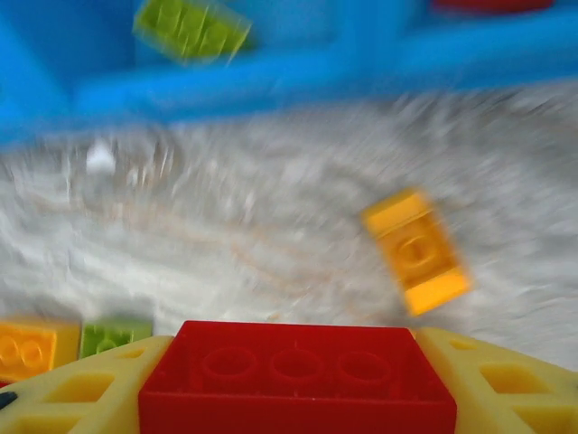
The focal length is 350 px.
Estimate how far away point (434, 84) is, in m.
0.165
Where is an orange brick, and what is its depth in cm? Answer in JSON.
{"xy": [37, 345], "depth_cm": 20.2}
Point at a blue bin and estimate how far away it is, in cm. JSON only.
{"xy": [75, 67], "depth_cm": 16.7}
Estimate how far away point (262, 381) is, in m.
0.071
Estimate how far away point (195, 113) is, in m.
0.184
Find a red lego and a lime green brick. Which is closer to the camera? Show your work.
Red lego: at (228, 377), depth ≈ 7.0 cm
Lime green brick: at (107, 334), depth ≈ 19.6 cm
Depths: 7.0 < 19.6
Closer to the camera: red lego
